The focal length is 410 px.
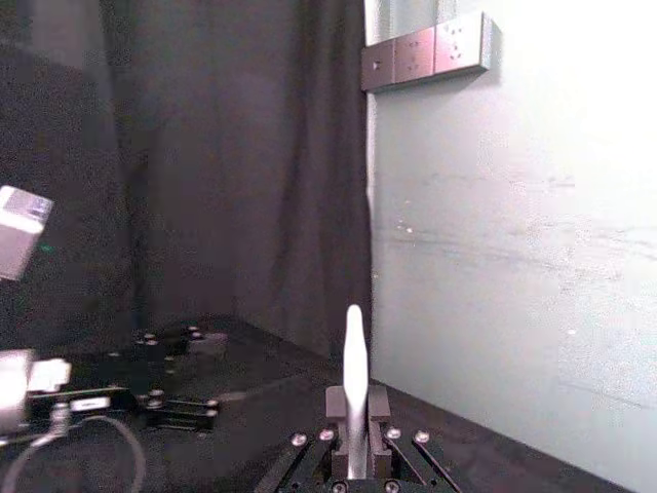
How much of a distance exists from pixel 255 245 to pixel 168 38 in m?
0.422

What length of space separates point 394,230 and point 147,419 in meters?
0.677

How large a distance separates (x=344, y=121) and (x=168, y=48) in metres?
0.369

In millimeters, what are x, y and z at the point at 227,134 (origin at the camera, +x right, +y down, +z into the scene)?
(-199, -225, 799)

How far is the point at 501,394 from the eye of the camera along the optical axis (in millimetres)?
762

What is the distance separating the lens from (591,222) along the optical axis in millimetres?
629

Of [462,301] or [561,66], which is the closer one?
[561,66]

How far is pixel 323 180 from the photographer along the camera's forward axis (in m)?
0.894

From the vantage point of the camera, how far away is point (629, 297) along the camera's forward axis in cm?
60.4

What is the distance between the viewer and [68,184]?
66.8 cm

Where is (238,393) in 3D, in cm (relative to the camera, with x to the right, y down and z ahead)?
(-11.8, 19.4, 53.3)

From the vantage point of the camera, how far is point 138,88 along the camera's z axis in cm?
70.2

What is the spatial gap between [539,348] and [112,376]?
66.9 centimetres

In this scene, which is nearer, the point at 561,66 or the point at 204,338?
the point at 204,338

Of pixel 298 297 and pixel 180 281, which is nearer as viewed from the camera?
pixel 180 281

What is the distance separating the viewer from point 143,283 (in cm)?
78.5

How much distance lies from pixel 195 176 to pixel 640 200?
0.746m

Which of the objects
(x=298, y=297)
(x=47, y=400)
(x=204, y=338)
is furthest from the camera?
(x=298, y=297)

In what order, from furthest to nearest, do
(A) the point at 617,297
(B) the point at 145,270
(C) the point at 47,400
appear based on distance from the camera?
(B) the point at 145,270 > (A) the point at 617,297 > (C) the point at 47,400

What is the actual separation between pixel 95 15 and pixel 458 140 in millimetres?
657

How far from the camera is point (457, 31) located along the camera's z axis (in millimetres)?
704

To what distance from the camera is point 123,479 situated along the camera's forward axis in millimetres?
377

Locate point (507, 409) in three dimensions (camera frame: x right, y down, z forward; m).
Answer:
(0.338, 0.304, 0.755)
